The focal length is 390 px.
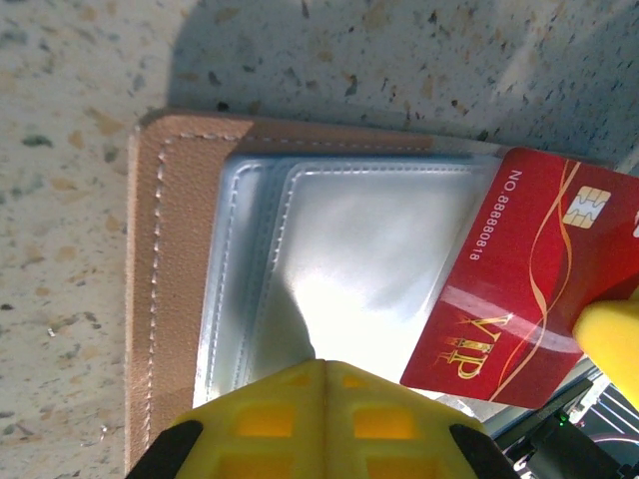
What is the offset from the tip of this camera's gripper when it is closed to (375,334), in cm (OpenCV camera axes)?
(1.3, -0.9, 0.8)

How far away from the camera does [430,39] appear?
2.89 inches

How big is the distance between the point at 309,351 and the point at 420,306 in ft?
0.121

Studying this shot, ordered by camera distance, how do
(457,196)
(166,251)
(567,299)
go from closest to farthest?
(166,251), (457,196), (567,299)

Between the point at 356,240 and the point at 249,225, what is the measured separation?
0.082ft

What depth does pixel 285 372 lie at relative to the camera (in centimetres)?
8.1

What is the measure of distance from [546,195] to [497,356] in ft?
0.171

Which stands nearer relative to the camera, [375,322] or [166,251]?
[166,251]

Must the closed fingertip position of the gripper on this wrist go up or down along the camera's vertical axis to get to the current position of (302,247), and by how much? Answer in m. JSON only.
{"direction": "up", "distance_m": 0.033}

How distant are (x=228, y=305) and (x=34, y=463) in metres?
0.049

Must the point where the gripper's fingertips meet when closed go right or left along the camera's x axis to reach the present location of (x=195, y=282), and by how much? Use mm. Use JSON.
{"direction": "left", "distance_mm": 22}

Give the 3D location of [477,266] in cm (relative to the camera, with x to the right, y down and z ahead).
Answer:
(4.4, 0.8, 10.7)

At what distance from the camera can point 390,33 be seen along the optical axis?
0.068m

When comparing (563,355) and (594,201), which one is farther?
(563,355)

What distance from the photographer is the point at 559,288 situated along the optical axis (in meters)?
0.113

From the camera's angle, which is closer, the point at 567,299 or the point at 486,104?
the point at 486,104

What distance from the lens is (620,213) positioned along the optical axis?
103 millimetres

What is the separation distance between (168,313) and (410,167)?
0.052 metres

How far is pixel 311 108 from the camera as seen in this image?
6.7 cm

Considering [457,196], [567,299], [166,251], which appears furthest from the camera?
[567,299]

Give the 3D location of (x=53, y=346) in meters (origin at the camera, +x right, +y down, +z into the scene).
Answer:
(-0.044, 0.018, 0.063)

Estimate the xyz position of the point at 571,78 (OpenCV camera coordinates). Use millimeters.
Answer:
(70, -45, 107)

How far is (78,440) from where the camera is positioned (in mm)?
77

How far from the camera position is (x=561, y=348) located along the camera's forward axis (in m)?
0.122

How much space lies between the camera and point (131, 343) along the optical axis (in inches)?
2.59

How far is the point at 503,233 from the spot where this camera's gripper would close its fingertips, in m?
0.061

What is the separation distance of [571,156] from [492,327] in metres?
0.066
